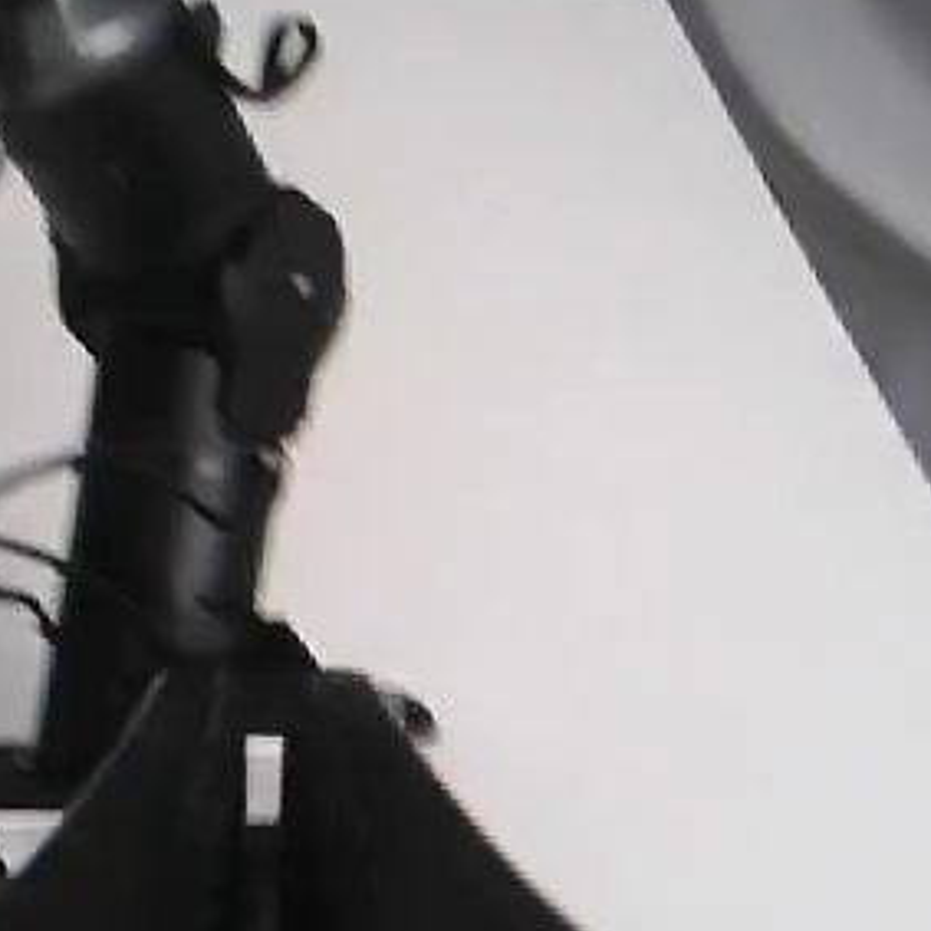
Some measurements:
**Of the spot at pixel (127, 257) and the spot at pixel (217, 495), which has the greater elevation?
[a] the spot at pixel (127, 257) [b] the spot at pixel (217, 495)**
a

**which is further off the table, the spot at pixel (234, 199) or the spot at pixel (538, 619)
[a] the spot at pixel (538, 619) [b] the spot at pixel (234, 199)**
b

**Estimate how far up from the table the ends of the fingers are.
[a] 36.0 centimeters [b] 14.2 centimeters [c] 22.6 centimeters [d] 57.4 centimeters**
a

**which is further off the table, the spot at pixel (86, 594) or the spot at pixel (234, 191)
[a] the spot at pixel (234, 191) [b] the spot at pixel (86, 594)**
a

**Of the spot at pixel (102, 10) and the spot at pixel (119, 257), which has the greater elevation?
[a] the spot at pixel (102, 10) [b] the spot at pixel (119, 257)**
a

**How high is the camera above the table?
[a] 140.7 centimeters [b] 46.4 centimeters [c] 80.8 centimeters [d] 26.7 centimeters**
b

